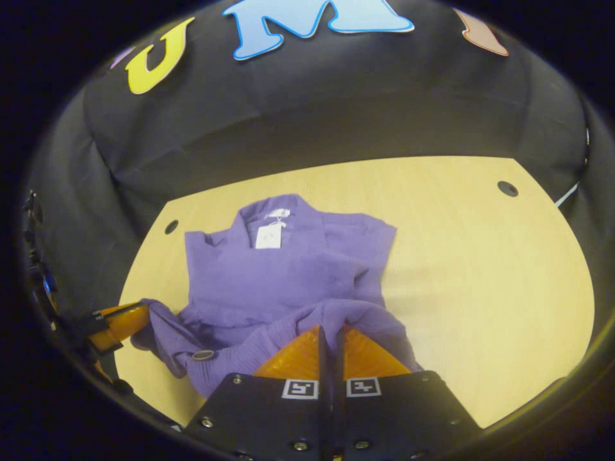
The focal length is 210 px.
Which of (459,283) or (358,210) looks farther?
(358,210)

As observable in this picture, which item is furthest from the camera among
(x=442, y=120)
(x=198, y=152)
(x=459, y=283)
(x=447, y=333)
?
(x=198, y=152)

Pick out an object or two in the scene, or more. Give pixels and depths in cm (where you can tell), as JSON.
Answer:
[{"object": "tag", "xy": [268, 236], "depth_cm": 36.4}, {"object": "shirt", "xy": [290, 275], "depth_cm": 27.9}, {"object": "cuff button", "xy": [202, 354]}]

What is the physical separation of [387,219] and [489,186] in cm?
27.3

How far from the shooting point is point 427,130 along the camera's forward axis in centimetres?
35.5

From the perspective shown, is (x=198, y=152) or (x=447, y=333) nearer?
(x=447, y=333)

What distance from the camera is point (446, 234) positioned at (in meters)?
0.27

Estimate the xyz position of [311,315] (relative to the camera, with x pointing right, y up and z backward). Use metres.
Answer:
(0.001, -0.074, -0.145)

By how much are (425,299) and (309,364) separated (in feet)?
0.67

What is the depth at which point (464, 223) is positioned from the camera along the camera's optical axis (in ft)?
0.90

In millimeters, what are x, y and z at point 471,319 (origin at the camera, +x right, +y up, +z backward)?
(209, -131, -176)

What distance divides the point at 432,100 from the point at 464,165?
0.20 m

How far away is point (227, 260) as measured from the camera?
1.125 feet

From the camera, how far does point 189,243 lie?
34.2cm

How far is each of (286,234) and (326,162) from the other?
25.3cm

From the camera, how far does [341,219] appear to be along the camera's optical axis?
13.05 inches

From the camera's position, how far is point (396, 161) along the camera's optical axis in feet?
1.42

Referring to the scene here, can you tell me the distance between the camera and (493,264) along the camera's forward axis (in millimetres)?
208
